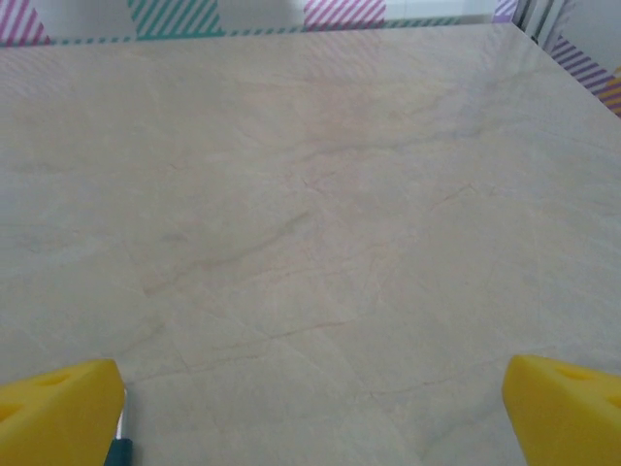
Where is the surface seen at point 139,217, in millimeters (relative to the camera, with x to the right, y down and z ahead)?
(-95, -9, 216)

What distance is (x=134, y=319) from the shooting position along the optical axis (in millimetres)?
175

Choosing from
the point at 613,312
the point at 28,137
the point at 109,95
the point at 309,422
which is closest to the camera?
the point at 309,422

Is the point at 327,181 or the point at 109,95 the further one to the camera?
the point at 109,95

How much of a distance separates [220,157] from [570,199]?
0.216 meters

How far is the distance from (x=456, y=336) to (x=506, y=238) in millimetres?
70

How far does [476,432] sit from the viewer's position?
0.143 metres

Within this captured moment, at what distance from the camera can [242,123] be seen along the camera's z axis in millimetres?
276

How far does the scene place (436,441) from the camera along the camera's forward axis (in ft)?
0.465

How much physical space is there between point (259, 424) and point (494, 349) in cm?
10.4

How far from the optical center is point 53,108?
29.1 centimetres

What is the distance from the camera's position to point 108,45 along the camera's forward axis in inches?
14.31

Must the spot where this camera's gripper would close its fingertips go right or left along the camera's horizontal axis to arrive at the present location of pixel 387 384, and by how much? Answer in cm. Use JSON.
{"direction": "right", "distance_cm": 3.2}

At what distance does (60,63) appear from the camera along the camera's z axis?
338mm

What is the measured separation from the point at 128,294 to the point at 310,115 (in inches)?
7.01

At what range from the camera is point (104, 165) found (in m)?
0.246

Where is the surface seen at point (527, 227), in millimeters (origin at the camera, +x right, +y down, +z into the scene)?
(123, -4, 210)

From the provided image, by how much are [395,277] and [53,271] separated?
0.567 ft

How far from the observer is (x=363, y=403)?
0.151 m

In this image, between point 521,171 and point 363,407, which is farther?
point 521,171

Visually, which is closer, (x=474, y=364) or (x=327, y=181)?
(x=474, y=364)

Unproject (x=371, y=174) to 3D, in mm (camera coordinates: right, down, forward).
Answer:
(41, -38, 239)

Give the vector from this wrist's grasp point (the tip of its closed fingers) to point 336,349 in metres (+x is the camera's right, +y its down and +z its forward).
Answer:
(0.012, 0.015, 0.072)

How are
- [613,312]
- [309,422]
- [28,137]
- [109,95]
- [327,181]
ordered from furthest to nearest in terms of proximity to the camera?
1. [109,95]
2. [28,137]
3. [327,181]
4. [613,312]
5. [309,422]

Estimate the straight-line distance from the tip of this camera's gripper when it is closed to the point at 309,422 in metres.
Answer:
0.065

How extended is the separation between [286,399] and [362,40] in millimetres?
337

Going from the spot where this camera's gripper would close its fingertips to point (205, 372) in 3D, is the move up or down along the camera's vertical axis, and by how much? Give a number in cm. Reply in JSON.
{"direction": "down", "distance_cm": 2.3}
